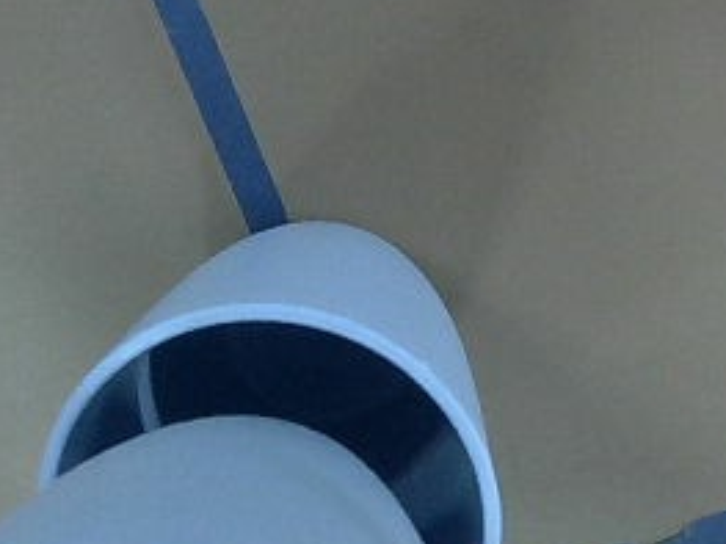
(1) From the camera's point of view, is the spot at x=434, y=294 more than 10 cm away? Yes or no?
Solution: yes
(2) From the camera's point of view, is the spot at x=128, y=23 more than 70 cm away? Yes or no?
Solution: no
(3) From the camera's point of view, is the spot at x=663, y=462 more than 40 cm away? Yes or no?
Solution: no
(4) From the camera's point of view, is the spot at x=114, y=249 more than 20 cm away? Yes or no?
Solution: yes
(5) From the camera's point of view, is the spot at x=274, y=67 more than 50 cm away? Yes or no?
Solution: no
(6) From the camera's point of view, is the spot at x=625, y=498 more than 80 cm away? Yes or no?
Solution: no
